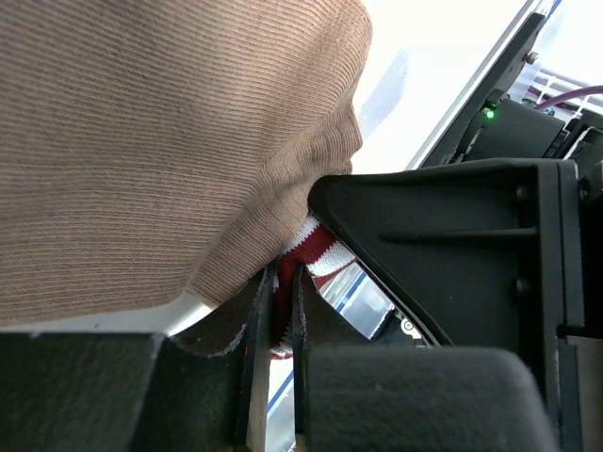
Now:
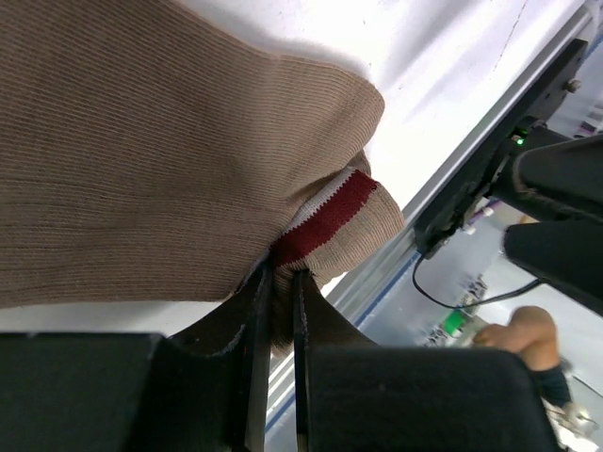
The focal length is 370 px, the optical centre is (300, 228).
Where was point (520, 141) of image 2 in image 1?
[490, 114]
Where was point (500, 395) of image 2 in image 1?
on the gripper
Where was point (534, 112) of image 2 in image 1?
[501, 85]
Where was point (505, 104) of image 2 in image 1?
[476, 81]
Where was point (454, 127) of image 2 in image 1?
[437, 108]
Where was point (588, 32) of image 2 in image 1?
[544, 6]
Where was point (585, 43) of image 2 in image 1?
[542, 17]
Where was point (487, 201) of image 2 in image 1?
hidden
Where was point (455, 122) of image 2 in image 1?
[438, 104]
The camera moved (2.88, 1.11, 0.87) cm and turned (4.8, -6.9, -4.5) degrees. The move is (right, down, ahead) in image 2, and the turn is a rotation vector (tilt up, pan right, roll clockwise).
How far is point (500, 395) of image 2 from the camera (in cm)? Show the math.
Same point in image 1: it moves with the camera, so can't triangulate
Depth by eye ~ 3.1 cm
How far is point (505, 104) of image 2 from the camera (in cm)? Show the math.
Same point in image 1: (476, 81)
Lens distortion: small
With the camera's turn undone = (476, 81) rotated by (-4.8, 6.9, 4.5) degrees = (539, 123)
Shift in x = 539 - 505 = 34 px
Pixels from centre = 539 - 300 = 239 px
Depth = (focal length * move right - pixels from centre * move ahead) / shift = (370 * 2.88 - 239 * 0.87) / 34 = (1065.6 - 207.93) / 34 = 857.67 / 34 = 25.2 cm
